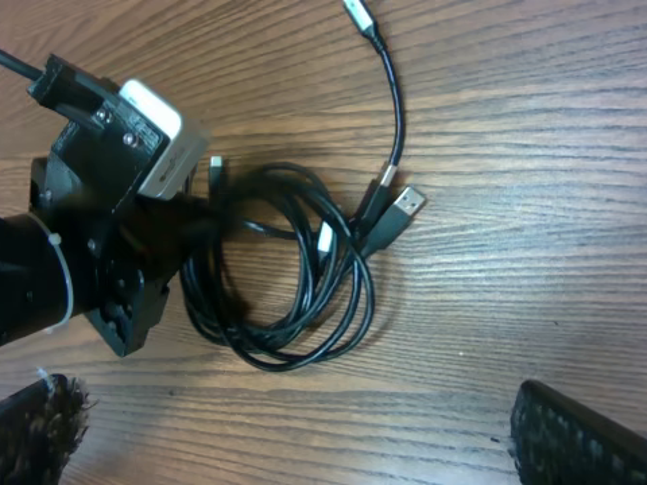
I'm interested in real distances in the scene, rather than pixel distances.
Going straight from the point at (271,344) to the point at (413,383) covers 9.2 centimetres.
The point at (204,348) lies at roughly 31.6 centimetres from the camera.
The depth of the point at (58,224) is 19.9 centimetres.
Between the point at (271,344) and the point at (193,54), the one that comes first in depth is the point at (271,344).
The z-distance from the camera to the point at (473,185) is 23.9 centimetres.
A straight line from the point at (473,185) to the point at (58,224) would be 21.0 centimetres long.
